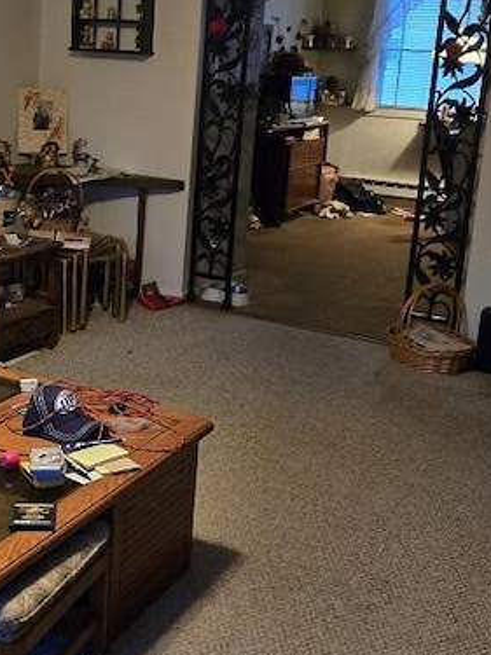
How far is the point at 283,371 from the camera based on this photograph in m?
4.40

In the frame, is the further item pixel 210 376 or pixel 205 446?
pixel 210 376

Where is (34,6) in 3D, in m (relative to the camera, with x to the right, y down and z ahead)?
(-1.19, -1.81, 5.25)

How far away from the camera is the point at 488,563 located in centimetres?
289

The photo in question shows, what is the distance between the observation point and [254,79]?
517 cm

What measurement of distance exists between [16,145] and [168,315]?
133cm

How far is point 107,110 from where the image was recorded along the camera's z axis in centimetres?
530

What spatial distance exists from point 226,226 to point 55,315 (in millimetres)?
1328

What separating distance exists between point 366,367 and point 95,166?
188 centimetres

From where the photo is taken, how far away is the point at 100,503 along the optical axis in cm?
204

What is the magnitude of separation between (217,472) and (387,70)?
6.32 metres

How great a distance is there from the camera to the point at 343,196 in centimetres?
882

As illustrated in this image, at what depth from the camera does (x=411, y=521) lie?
309cm

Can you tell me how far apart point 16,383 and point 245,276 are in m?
3.39

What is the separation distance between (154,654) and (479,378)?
8.59ft

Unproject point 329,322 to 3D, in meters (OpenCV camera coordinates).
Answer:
(0.44, -0.03, 5.26)

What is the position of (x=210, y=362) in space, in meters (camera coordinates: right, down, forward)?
(-0.17, 0.16, 4.40)

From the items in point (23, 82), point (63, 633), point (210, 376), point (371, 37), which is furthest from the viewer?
point (371, 37)

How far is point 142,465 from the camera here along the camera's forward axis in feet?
7.33

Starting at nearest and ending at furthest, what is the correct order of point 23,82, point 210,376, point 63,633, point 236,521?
point 63,633
point 236,521
point 210,376
point 23,82

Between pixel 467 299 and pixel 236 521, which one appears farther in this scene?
pixel 467 299

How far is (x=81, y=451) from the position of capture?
2.24 meters

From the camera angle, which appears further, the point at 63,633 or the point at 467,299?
the point at 467,299
